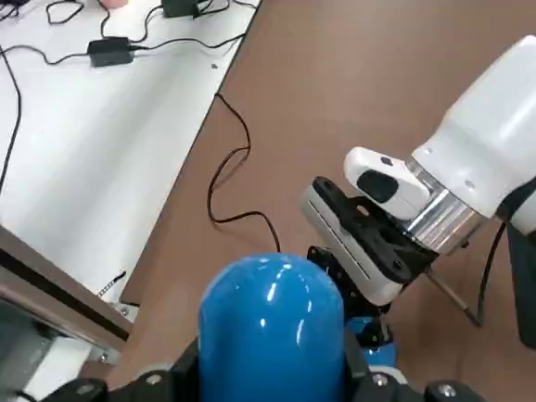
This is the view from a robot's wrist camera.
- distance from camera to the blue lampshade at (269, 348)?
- 10.6 centimetres
